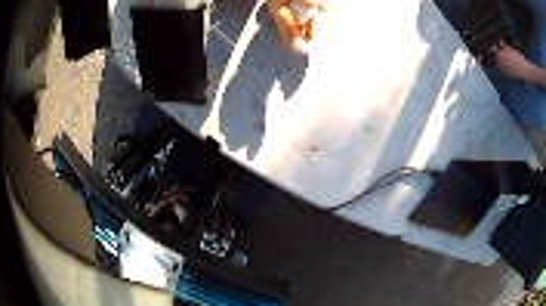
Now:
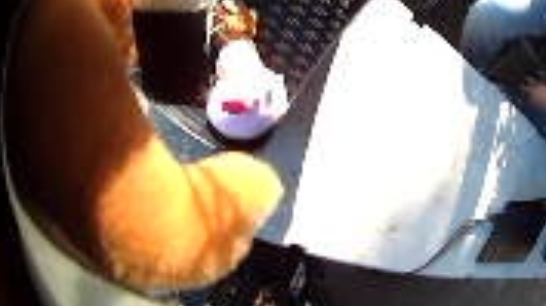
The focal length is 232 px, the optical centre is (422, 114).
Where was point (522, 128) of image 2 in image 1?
[481, 87]
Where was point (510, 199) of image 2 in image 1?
[455, 157]
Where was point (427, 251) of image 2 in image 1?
[351, 187]
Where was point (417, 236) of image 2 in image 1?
[341, 165]
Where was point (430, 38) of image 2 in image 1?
out of view
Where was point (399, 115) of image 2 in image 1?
[340, 26]
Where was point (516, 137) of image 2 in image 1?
[472, 93]
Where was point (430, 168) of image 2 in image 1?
[365, 91]
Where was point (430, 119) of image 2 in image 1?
[374, 39]
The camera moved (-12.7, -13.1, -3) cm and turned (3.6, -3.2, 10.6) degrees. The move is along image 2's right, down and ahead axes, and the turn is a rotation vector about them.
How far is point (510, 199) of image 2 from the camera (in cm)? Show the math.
Match in image 1: (455, 157)
Lens distortion: too large to triangulate
Depth ≈ 74.9 cm
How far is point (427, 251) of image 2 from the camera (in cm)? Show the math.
Match in image 1: (351, 187)
Lens distortion: too large to triangulate
Depth ≈ 60.6 cm
